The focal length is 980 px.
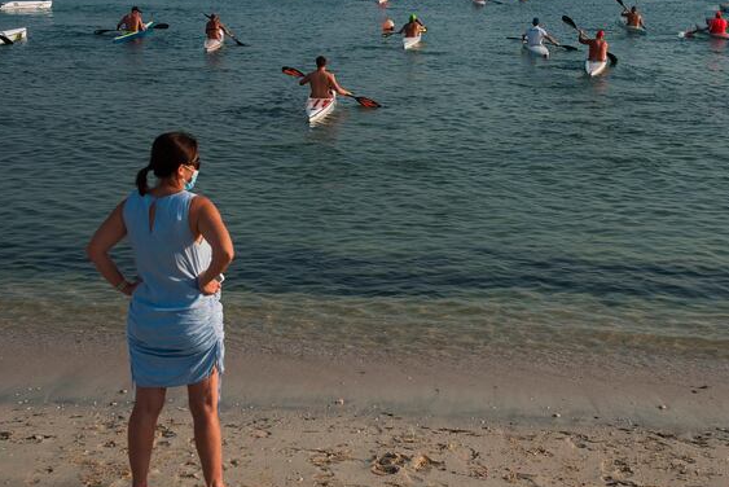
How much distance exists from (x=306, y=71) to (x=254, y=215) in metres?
15.3

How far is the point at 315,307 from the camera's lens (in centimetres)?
1113

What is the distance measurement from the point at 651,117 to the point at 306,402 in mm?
17299

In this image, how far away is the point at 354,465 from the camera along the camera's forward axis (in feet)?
22.0

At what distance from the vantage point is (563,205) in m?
15.9

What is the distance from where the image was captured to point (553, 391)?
8768 millimetres

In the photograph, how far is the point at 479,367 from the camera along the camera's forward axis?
942 cm

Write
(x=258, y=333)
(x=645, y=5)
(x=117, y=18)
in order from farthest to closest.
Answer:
(x=645, y=5) → (x=117, y=18) → (x=258, y=333)

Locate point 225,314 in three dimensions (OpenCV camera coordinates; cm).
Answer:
(-152, 77, 1088)

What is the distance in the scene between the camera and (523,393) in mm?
8717

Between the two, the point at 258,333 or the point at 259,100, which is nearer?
the point at 258,333

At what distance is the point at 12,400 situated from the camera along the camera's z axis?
834cm

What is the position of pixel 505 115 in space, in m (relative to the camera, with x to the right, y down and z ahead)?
(3.38, -3.05, 23.29)

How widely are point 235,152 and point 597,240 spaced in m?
8.10

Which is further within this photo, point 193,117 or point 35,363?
point 193,117

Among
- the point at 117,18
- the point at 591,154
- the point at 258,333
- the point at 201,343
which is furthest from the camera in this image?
the point at 117,18

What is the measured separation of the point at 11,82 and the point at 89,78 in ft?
6.92

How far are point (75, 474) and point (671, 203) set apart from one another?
12.0m

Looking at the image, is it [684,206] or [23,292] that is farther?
[684,206]

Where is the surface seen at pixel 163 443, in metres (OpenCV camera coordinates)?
(-1.40, 1.40, 6.96)

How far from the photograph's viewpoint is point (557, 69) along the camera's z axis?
3066cm

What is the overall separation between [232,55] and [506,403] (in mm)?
26336

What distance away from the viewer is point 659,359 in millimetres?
9750
